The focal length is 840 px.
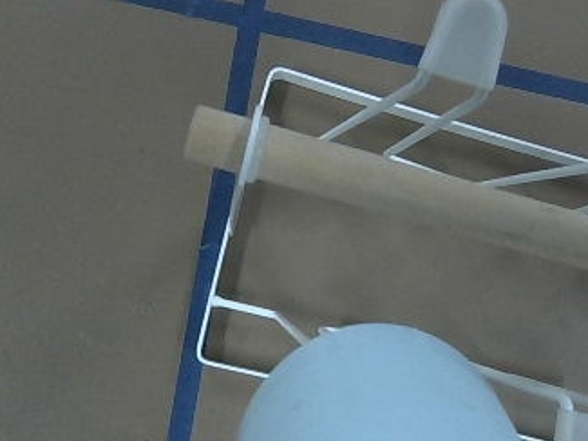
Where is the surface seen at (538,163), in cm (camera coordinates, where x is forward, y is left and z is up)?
(38.3, -11.2, 2.6)

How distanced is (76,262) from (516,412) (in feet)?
0.67

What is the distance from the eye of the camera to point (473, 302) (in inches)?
14.78

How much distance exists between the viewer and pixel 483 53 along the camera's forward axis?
0.731 ft

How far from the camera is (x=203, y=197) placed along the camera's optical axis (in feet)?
1.22

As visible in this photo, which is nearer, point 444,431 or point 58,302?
point 444,431

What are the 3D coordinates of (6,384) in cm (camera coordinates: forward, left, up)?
(35.7, 12.1, -6.9)

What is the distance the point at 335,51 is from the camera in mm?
382

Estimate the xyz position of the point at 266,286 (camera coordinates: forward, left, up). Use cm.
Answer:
(36.9, 1.2, -2.9)

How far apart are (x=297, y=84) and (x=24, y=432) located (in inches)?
7.49

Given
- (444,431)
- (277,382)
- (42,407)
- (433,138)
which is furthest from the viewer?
(433,138)

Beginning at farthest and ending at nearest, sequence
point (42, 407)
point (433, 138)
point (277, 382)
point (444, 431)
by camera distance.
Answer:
1. point (433, 138)
2. point (42, 407)
3. point (277, 382)
4. point (444, 431)

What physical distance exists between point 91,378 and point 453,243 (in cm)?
16.9

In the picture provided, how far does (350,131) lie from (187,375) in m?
0.13

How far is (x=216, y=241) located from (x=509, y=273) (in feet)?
0.43

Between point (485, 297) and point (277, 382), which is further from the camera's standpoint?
point (485, 297)

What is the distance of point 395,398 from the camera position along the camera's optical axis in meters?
0.15

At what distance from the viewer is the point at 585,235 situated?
0.20 meters

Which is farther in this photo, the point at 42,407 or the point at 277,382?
the point at 42,407

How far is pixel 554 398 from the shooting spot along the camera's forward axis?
0.37m

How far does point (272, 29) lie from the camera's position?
38.1 cm

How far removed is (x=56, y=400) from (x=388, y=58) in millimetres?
208

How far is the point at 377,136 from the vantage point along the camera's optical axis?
0.38 metres
